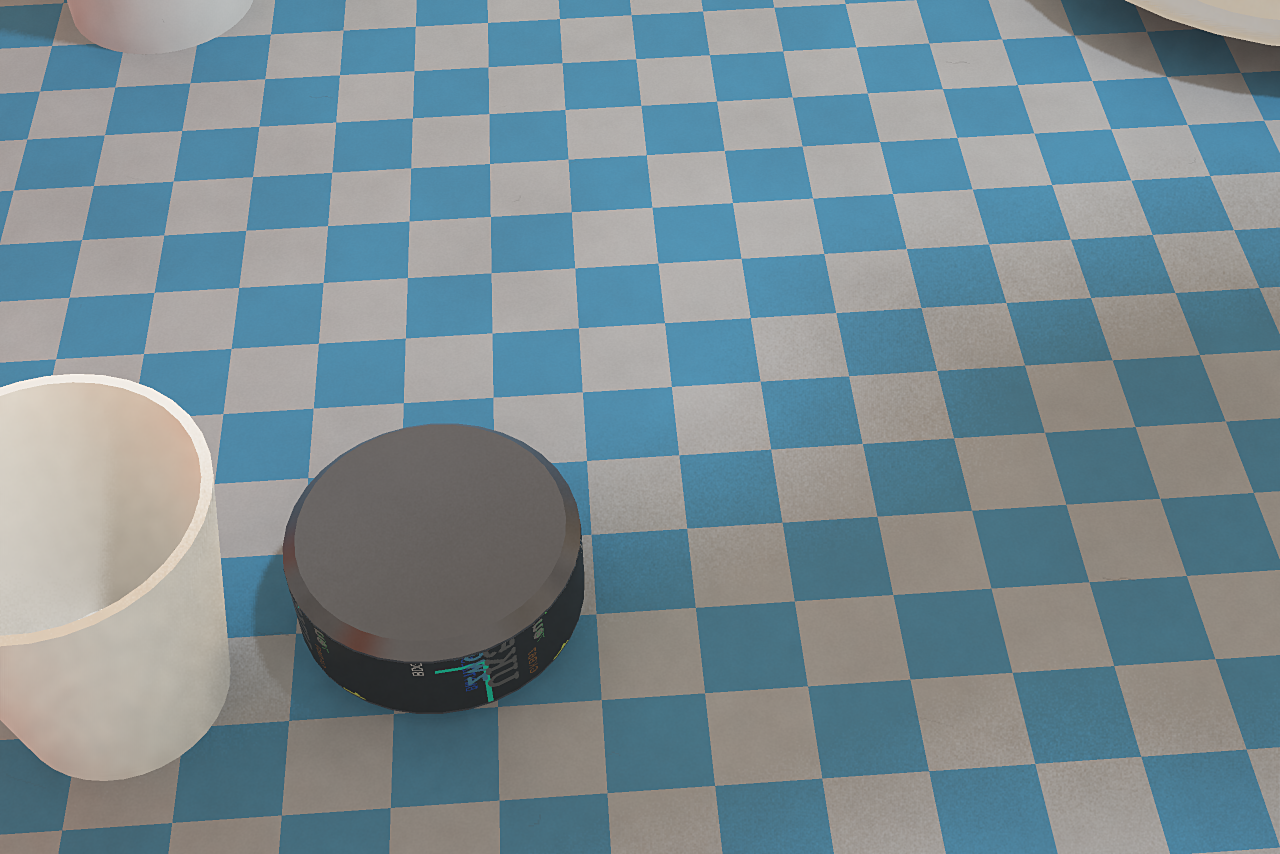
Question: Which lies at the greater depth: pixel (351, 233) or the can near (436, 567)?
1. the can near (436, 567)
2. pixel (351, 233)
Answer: 2.

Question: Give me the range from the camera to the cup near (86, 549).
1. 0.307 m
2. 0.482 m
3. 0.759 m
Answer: 2.

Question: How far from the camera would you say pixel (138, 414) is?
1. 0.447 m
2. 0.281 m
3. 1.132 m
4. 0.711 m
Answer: 1.

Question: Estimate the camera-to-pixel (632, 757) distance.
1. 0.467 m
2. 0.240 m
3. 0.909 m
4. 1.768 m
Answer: 1.

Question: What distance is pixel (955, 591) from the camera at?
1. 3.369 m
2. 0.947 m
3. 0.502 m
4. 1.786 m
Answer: 3.

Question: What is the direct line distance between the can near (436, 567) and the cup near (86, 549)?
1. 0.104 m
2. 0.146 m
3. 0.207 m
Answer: 1.

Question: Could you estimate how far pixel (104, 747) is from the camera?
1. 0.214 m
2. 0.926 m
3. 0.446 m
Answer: 3.

